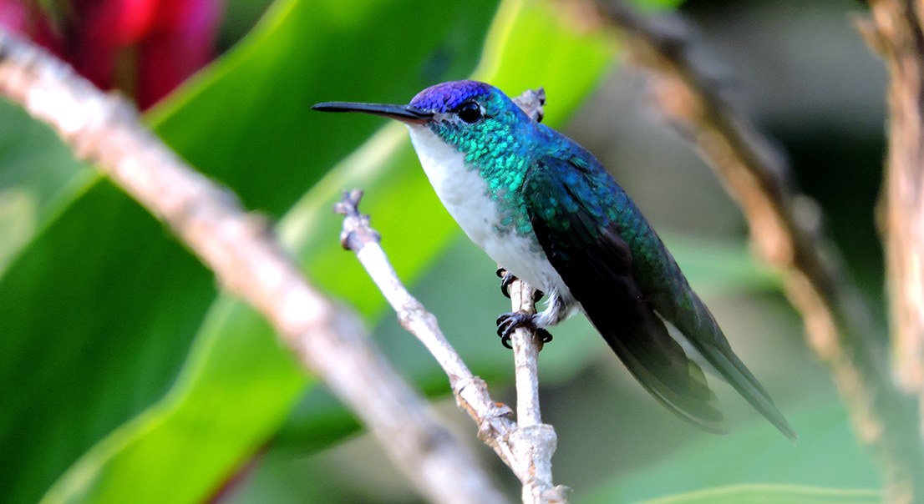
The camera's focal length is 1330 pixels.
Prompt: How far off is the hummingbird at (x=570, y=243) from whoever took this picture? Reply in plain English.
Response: The distance between the camera and the hummingbird at (x=570, y=243) comes out to 217 millimeters.

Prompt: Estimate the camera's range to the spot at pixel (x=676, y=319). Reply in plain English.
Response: The range from the camera to the spot at pixel (x=676, y=319) is 230 millimeters.

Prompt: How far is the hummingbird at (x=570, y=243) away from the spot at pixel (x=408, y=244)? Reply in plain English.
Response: The distance from the hummingbird at (x=570, y=243) to the spot at pixel (x=408, y=244) is 38 millimeters.

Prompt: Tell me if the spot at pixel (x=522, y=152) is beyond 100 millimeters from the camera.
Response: yes

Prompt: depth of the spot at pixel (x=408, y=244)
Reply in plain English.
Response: From the viewpoint of this photo, the spot at pixel (x=408, y=244) is 244 millimeters away.

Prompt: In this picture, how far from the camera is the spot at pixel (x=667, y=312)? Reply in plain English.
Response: From the viewpoint of this photo, the spot at pixel (x=667, y=312) is 230 millimeters away.

